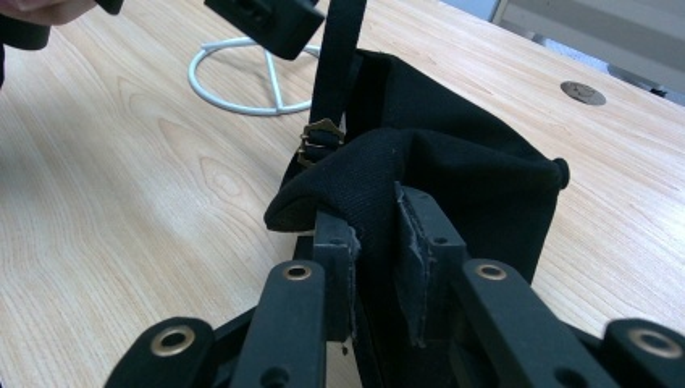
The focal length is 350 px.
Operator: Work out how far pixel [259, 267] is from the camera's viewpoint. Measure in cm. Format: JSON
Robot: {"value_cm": 19.2}
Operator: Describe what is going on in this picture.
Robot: A black gripper is holding a piece of black fabric, which looks like a bag with a strap, over a table with a light wood-grain surface. A pale, round wire-like object lies on the table behind it, and part of a hand shows at the top left.
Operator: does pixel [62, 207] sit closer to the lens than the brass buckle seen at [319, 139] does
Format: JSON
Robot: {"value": false}
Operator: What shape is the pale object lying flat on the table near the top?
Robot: A ring with a bar across it
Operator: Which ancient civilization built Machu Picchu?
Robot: The Inca
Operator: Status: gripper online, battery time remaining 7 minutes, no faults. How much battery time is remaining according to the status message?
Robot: The status message says 7 minutes of battery time remain.
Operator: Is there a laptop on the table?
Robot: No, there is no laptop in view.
